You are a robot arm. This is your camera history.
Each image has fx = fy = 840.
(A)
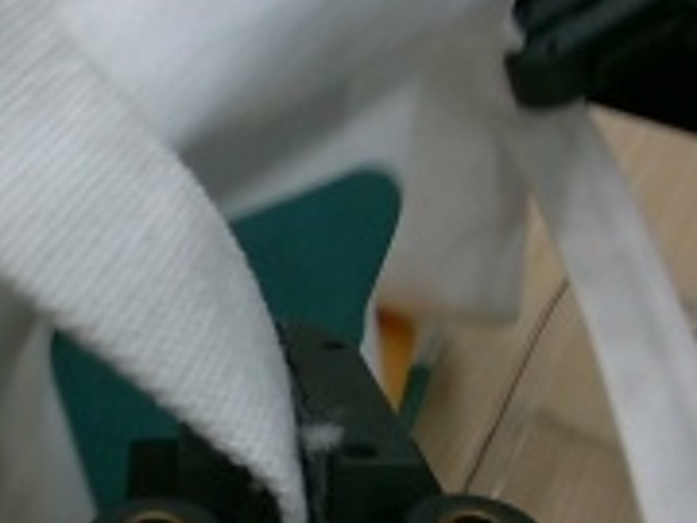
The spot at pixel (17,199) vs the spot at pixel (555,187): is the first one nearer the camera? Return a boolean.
true
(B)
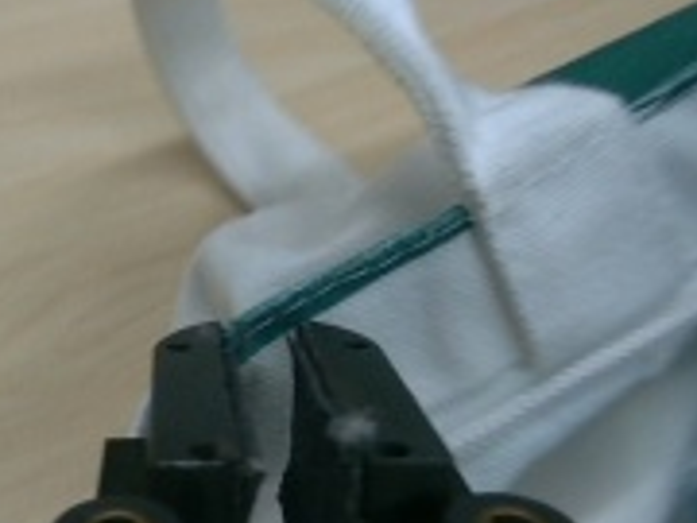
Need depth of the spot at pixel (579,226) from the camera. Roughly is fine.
5 inches
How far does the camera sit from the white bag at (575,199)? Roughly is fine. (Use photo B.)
5 inches
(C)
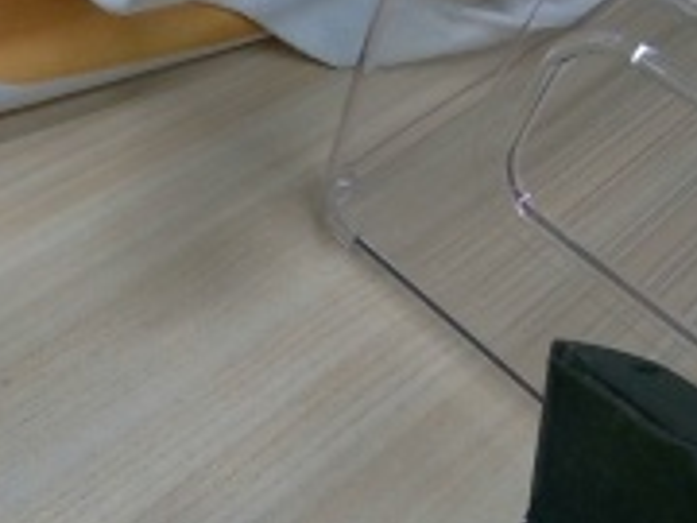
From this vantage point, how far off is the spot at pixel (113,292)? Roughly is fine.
6 inches
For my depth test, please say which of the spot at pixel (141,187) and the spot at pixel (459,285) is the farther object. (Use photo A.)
the spot at pixel (459,285)
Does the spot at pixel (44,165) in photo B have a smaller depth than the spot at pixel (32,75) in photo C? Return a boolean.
false
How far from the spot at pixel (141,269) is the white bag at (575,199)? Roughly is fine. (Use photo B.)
4 inches
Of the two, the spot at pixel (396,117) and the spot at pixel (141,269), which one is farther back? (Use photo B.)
the spot at pixel (396,117)
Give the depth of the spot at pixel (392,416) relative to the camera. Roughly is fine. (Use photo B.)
3 inches
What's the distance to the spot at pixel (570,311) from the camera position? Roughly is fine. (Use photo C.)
7 inches
